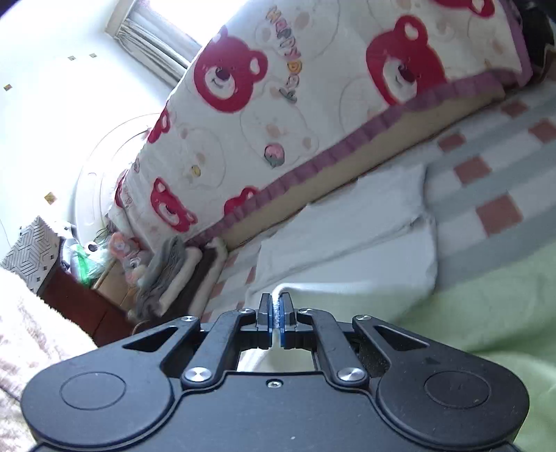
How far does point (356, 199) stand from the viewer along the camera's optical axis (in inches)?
22.03

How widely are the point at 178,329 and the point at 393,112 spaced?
64.8cm

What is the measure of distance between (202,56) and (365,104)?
18.28 inches

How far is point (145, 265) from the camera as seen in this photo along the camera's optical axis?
1.14 meters

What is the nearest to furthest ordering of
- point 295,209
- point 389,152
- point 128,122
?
point 389,152 < point 295,209 < point 128,122

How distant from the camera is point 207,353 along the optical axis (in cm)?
6.6

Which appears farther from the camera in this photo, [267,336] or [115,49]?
[115,49]

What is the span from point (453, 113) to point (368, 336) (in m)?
0.66

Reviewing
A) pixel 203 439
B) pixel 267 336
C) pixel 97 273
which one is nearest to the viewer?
pixel 203 439

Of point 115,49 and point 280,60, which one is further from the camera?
point 115,49

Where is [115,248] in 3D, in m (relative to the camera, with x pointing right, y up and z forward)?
(-0.835, -0.047, 1.163)

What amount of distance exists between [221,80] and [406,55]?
0.48 metres

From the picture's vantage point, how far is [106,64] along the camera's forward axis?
5.748ft

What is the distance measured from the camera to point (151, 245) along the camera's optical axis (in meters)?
1.11

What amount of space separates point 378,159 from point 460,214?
1.170 feet

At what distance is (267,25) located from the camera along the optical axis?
0.47 m

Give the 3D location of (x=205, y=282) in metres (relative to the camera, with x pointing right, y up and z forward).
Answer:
(-0.254, -0.153, 0.903)

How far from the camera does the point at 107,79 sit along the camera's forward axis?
5.694 feet

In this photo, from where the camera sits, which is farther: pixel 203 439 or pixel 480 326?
pixel 480 326

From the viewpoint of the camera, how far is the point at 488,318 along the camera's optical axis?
0.20 metres

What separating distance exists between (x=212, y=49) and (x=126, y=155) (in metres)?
1.53

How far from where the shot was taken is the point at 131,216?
1118 millimetres

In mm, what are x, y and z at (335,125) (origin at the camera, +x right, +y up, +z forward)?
(153, 291, 602)
